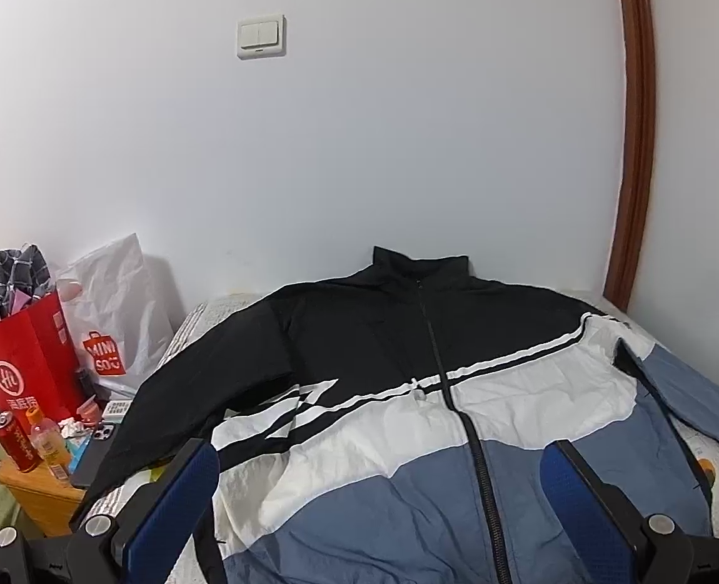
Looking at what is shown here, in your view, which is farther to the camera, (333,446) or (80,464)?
(80,464)

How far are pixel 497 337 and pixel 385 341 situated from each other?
18.6cm

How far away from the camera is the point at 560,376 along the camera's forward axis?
0.489 meters

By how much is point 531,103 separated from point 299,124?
1.495 feet

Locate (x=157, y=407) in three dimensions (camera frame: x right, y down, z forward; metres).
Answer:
(-0.266, 0.143, 0.437)

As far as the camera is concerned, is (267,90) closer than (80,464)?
No

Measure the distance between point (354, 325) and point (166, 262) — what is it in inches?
16.84

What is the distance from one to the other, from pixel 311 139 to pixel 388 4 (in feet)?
1.020

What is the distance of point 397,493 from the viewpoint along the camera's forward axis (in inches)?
12.51

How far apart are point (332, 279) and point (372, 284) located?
78 millimetres

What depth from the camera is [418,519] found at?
0.286m

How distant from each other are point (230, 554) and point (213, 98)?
0.711m

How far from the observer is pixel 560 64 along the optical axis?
62.0 centimetres

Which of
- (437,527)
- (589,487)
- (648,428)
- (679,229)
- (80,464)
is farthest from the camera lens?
(679,229)

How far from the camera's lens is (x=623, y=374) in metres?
0.454

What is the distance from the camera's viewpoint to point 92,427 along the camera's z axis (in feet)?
1.979

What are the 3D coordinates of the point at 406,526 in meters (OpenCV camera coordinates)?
(0.039, 0.198, 0.282)

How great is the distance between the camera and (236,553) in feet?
0.843

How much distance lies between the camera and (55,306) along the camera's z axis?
59.9cm

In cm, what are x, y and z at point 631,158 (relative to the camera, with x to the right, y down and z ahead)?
(58.6, -31.2, 65.3)

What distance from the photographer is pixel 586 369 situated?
1.609 ft

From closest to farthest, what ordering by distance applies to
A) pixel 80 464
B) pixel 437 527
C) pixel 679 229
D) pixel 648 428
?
pixel 437 527
pixel 648 428
pixel 80 464
pixel 679 229
